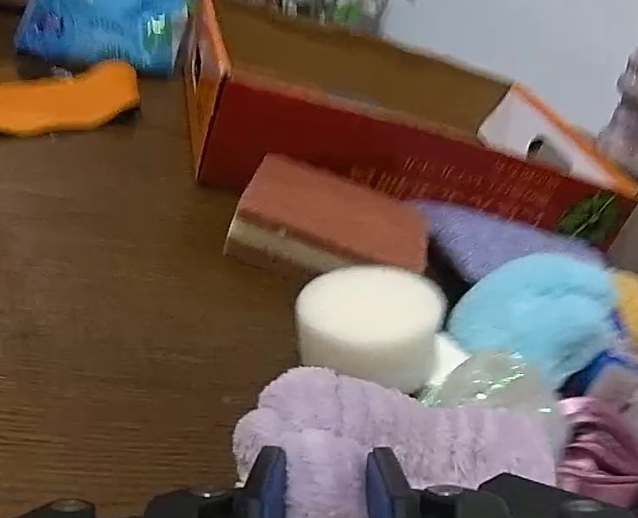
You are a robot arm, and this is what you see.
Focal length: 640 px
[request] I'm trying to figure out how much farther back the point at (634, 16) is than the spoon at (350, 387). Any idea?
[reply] I can't tell, because I don't see any spoon.
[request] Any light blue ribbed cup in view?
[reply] no
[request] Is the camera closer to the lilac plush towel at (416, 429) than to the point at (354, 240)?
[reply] yes
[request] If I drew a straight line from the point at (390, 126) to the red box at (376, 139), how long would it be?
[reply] The vector from the point at (390, 126) to the red box at (376, 139) has a length of 0.011m.
